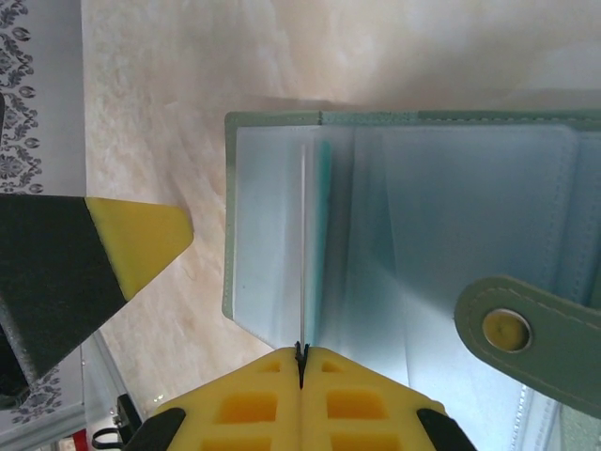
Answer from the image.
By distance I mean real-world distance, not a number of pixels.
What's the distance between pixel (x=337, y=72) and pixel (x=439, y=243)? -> Approx. 7.2 cm
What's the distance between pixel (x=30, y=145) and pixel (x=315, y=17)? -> Approx. 45.0 cm
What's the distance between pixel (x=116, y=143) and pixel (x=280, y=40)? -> Approx. 23.6 cm
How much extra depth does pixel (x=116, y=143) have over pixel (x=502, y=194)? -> Approx. 23.8 cm
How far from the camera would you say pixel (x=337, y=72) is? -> Approx. 13.4 cm
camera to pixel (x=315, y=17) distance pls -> Approx. 13.8 cm
